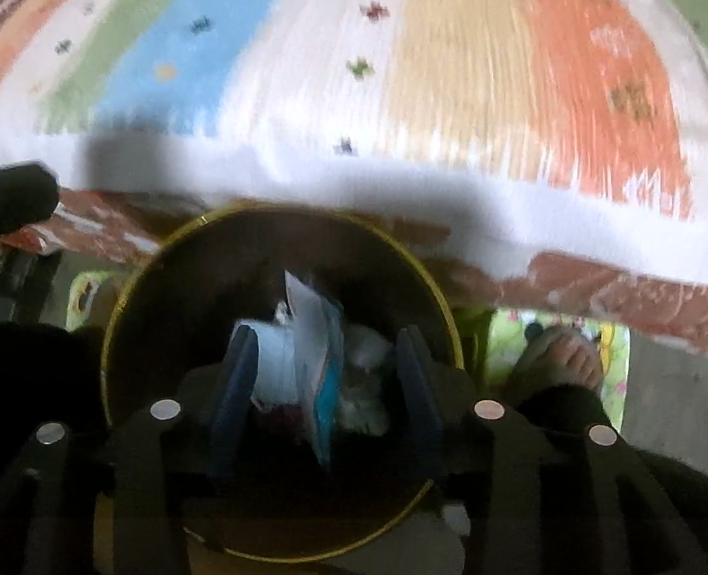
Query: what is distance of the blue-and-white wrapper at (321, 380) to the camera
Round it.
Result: About 31 cm
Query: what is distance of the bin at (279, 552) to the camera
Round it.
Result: About 21 cm
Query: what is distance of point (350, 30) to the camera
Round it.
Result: About 23 cm
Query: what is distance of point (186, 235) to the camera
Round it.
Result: About 27 cm
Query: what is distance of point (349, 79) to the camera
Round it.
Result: About 22 cm
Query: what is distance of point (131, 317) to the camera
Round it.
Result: About 26 cm
